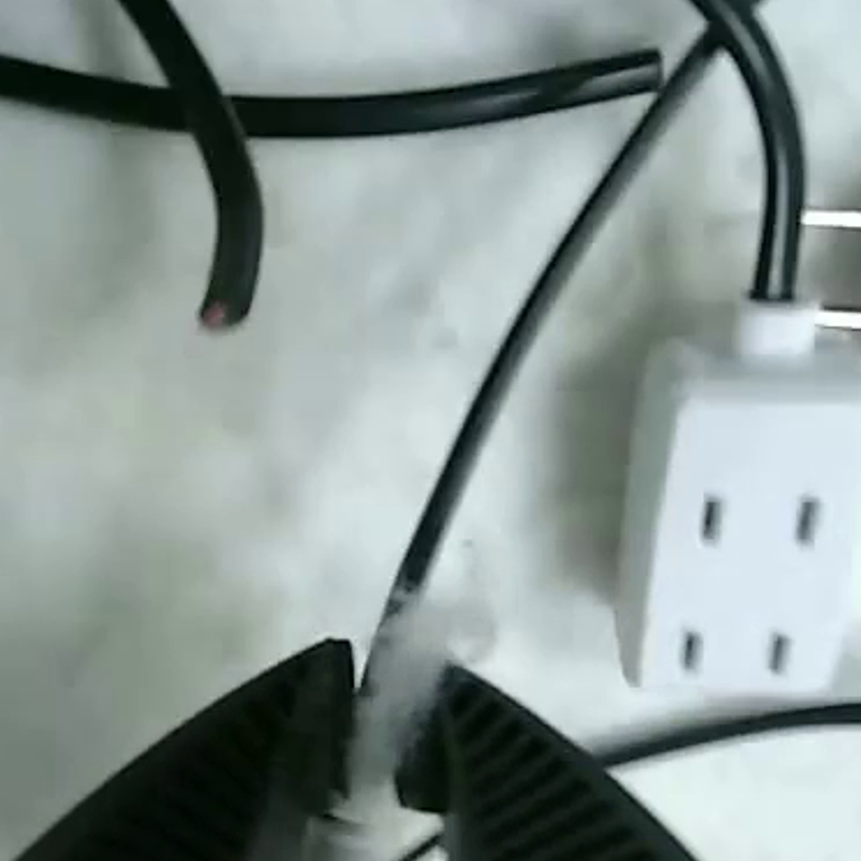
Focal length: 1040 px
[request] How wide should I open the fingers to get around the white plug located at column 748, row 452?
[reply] 1.1 inches.
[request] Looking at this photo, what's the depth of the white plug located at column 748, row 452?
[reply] 4.9 inches.
